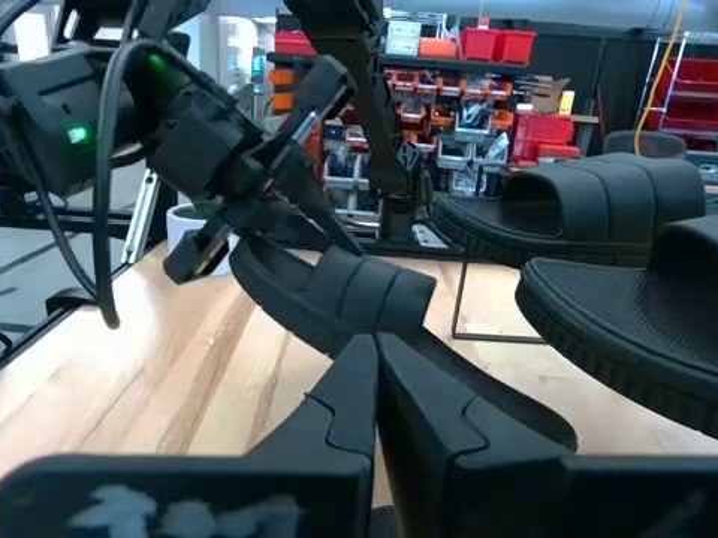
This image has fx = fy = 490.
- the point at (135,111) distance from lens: 29.5 centimeters.
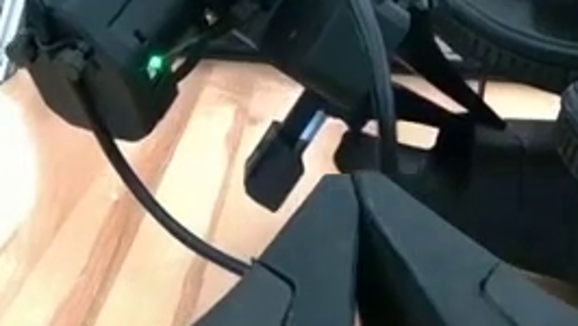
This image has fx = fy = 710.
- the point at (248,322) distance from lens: 6.3 centimeters.
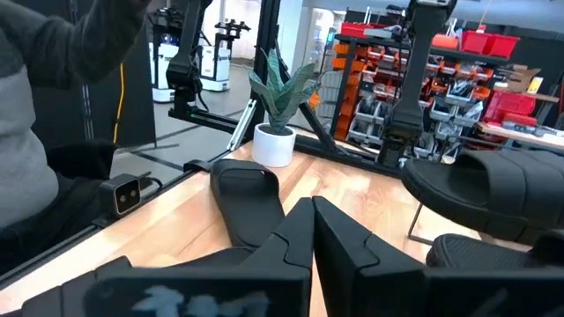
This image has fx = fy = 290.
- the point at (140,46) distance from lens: 211.6 centimeters.
